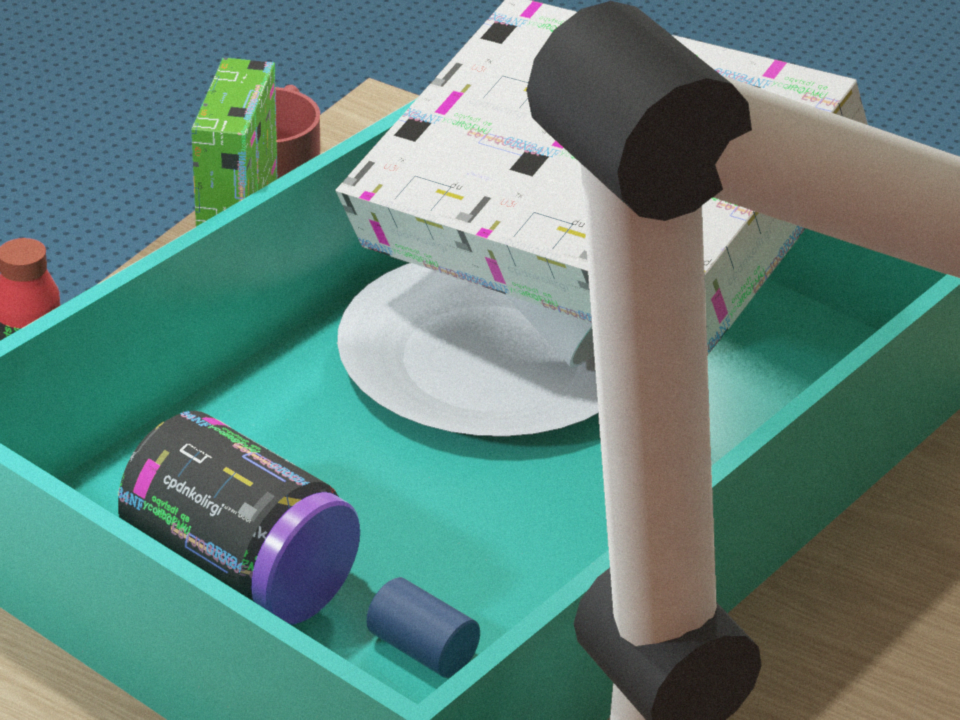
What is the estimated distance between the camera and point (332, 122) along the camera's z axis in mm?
1950

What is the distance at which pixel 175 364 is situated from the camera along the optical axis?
5.385 feet

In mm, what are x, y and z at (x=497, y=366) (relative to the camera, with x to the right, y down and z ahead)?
(12, 4, 1696)

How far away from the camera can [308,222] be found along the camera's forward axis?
1.69m

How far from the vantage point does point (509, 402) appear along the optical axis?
166.5 cm

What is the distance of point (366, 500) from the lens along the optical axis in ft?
5.21

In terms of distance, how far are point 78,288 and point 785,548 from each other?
1621 millimetres

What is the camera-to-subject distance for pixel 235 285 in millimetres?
1657

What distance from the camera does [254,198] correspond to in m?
1.65

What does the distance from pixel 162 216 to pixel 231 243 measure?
152.6cm

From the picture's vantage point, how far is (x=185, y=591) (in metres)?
1.35

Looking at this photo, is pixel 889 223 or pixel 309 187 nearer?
pixel 889 223

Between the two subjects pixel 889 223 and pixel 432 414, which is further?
pixel 432 414

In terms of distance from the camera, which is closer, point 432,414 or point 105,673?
point 105,673

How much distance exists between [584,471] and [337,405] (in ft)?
0.57

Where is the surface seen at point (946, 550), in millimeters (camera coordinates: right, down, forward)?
(291, 119, 1570)

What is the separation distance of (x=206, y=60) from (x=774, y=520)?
2070 millimetres
